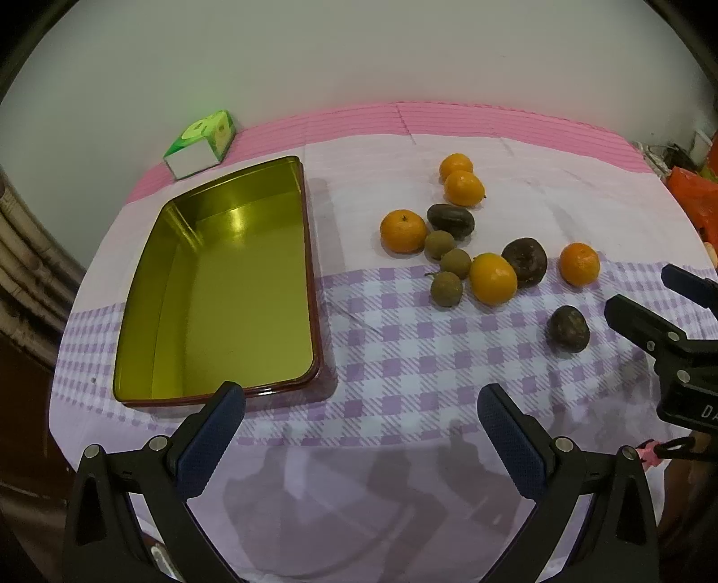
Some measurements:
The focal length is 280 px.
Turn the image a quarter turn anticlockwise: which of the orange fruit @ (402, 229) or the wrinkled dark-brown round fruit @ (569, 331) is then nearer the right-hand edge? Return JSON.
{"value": "the wrinkled dark-brown round fruit"}
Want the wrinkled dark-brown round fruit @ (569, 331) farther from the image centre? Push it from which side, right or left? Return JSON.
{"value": "left"}
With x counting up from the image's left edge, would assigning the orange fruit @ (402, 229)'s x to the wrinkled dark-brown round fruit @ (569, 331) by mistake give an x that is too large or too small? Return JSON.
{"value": "too small"}
